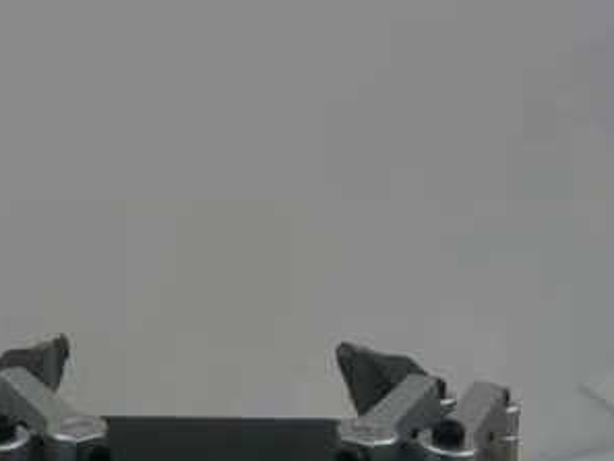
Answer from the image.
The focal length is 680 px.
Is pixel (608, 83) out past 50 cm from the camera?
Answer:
yes
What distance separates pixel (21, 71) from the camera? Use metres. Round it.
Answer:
Around 0.65 m.
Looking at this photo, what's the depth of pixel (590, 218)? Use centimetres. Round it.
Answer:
70 cm from the camera.
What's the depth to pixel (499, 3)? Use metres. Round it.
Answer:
About 0.67 m.
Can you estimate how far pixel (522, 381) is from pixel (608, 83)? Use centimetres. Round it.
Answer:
About 29 cm.
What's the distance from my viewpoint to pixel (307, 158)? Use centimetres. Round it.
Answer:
Pixel (307, 158) sits about 68 cm away.
